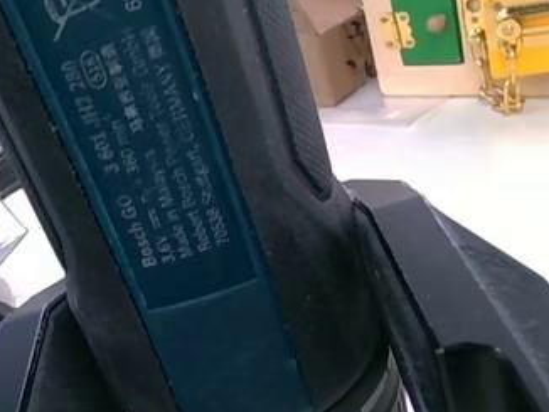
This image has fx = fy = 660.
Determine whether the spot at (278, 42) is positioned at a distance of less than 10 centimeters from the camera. Yes.
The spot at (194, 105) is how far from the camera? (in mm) The spot at (194, 105) sits about 61 millimeters away.
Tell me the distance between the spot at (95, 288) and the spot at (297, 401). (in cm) Just about 2.6 centimeters.
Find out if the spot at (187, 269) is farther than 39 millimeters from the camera Yes.
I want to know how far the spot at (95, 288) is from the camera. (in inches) Depth: 2.7 inches.
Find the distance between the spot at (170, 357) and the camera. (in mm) Roughly 71 millimeters.
